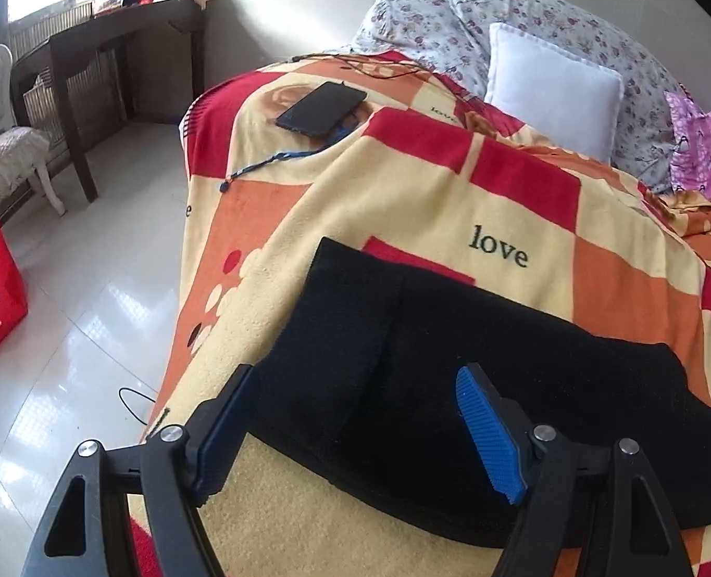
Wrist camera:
1. the depth at point (514,376)? (in centimeters)
Roughly 15.2 cm from the viewpoint.
2. Locate the white pillow and estimate the distance from the camera (centimeters).
(552,84), 55.1 cm
3. Point to the black phone, then give the depth in centimeters.
(323,108), 40.5 cm
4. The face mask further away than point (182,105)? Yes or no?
I can't find the face mask in this picture.
